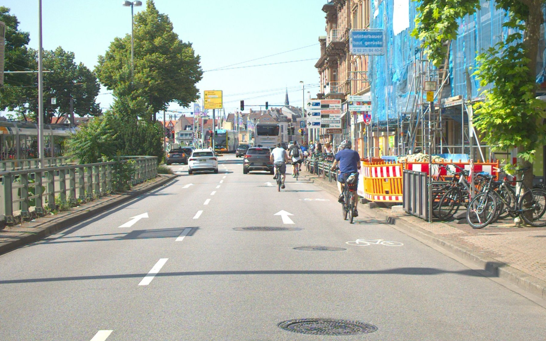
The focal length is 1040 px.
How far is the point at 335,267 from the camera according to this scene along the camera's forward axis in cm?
1350

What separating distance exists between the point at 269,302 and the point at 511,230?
8544 millimetres

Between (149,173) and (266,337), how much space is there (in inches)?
1484

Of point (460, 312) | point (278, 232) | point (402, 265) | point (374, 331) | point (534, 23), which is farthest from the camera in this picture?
point (534, 23)

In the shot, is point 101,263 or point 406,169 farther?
point 406,169

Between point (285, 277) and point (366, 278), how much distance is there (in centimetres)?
98

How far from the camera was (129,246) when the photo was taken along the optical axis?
17062mm

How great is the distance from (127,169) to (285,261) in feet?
76.6

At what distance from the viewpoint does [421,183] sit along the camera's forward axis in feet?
74.3

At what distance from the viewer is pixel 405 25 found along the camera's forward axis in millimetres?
41551

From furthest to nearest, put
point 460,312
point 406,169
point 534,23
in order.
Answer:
point 406,169 > point 534,23 > point 460,312

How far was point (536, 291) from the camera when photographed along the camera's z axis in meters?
11.5

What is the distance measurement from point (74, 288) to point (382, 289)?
3457mm

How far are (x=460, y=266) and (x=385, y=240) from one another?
375cm

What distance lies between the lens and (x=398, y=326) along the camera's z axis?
9.09m

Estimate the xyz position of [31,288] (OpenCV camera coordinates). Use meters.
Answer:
(-2.77, 1.35, 11.93)

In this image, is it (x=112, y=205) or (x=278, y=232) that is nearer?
(x=278, y=232)

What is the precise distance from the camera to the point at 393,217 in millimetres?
23611

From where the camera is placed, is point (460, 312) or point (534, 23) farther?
point (534, 23)

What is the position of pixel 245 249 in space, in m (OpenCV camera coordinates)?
(-0.43, 1.19, 15.88)

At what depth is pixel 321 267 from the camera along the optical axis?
13509 mm

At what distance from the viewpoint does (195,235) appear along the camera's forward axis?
1884 cm

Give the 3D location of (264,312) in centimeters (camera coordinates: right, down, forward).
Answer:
(-8, 133, 980)
